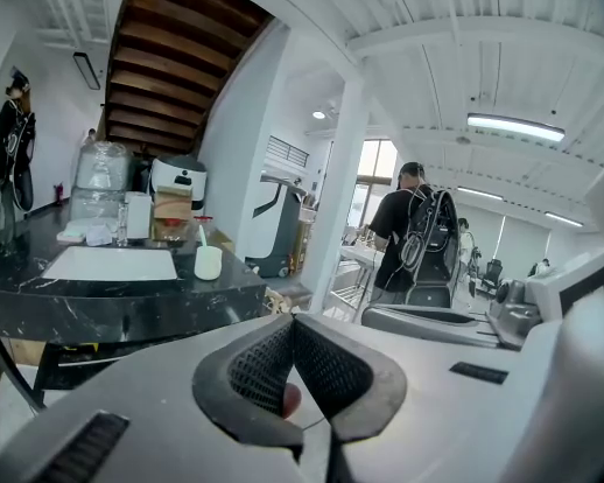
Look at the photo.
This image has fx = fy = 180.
Can you tell me whether the spot at pixel (237,159) or the spot at pixel (442,152) is closer to the camera? -> It's the spot at pixel (237,159).
Can you tell me whether the toothbrush at (203,237) or the spot at pixel (202,210) is closer to the camera? -> It's the toothbrush at (203,237).
Can you tell me whether the spot at pixel (258,314) or the white cup at (208,261) is closer to the camera? -> It's the white cup at (208,261).
